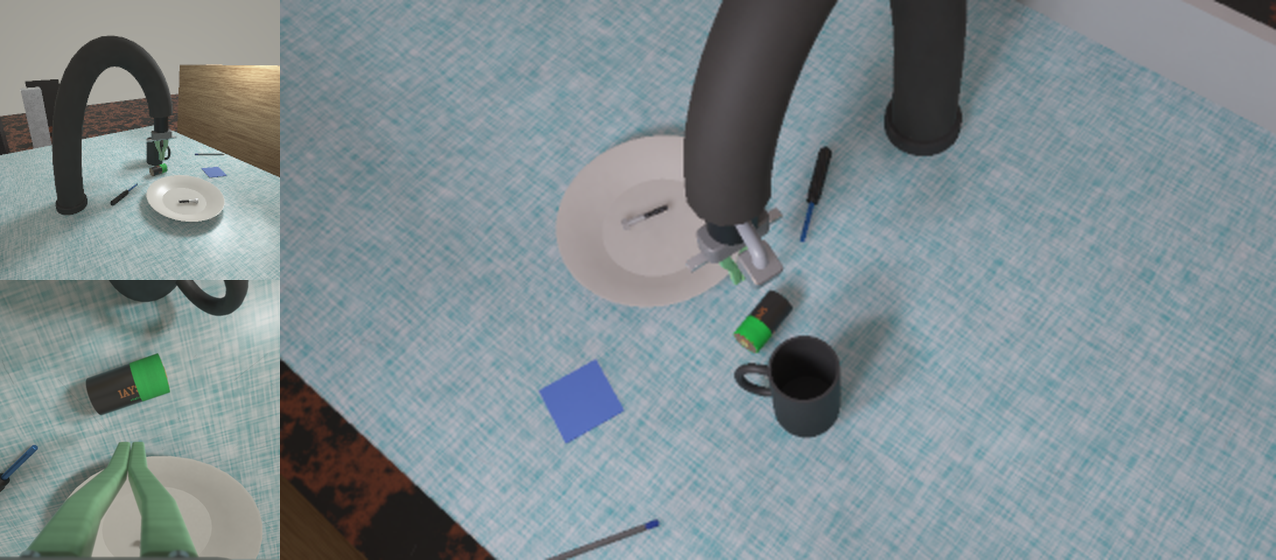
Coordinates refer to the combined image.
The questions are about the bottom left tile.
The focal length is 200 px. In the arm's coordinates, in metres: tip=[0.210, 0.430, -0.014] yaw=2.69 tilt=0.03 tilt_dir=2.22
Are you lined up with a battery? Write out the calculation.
Battery: pixel (127, 385)
Spot straight below the gripper: (135, 414)
Error right in the picture ≈ -0.003 m
Error up in the picture ≈ 0.033 m
Picture right, in the arm's axes = (cos(yaw), sin(yaw)) = (cos(2.69), sin(2.69)) = (-0.900, 0.436)
Picture up, in the arm's axes = (-sin(yaw), cos(yaw)) = (-0.436, -0.900)
Move = error right · picture right + error up · picture up = -0.003 · (-0.900, 0.436) + 0.033 · (-0.436, -0.900) = (-0.012, -0.031) m
Goal = tip + move = (0.210, 0.430) + (-0.012, -0.031) = (0.198, 0.399) m
Length of the move = √((-0.012)² + (-0.031)²) = 0.033 m
Lined up (within 0.02 m)? 0.033 ≥ 0.02, so no
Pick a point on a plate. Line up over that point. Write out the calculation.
Plate: pixel (201, 506)
Spot straight below the gripper: (135, 414)
Error right in the picture ≈ 0.072 m
Error up in the picture ≈ -0.109 m
Picture right, in the arm's axes = (cos(yaw), sin(yaw)) = (cos(2.69), sin(2.69)) = (-0.900, 0.436)
Picture up, in the arm's axes = (-sin(yaw), cos(yaw)) = (-0.436, -0.900)
Move = error right · picture right + error up · picture up = 0.072 · (-0.900, 0.436) + (-0.109) · (-0.436, -0.900) = (-0.017, 0.129) m
Goal = tip + move = (0.210, 0.430) + (-0.017, 0.129) = (0.193, 0.559) m
Length of the move = √((-0.017)² + 0.129²) = 0.130 m
Lined up before the move (within 0.02 m)? 0.130 ≥ 0.02, so no
